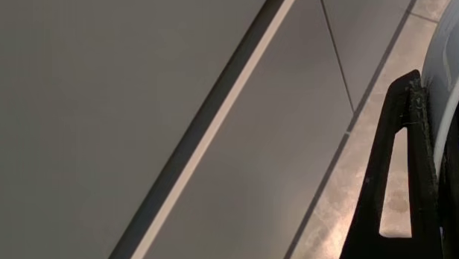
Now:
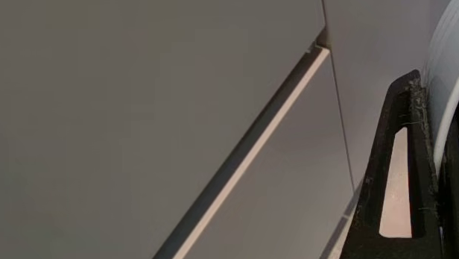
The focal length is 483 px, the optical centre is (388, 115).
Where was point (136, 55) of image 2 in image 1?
[6, 54]
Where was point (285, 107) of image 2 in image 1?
[257, 55]
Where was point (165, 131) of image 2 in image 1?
[84, 133]
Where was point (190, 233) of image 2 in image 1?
[152, 222]
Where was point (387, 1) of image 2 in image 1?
out of view
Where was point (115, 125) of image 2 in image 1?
out of view
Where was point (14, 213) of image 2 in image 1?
out of view
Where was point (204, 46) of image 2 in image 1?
[120, 14]
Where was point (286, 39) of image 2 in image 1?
out of view
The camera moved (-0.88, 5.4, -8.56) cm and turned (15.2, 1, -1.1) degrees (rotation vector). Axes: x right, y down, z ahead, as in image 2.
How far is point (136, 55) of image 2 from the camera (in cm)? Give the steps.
Match in image 1: (6, 54)
Lens distortion: too large to triangulate
Estimated depth: about 26.1 cm
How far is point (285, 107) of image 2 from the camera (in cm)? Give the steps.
Match in image 1: (257, 55)
Lens distortion: small
Corrected for the turn = (257, 55) rotated by (-15.2, -1, 1.1) degrees = (248, 181)
Shift in y = 181 - 107 = 74 px
Pixels from centre = 181 - 115 = 66 px
Depth = (focal length * move down - pixels from centre * move ahead) / shift = (483 * 5.4 - 66 * (-8.56)) / 74 = (2608.2 - (-564.96)) / 74 = 3173.16 / 74 = 42.9 cm
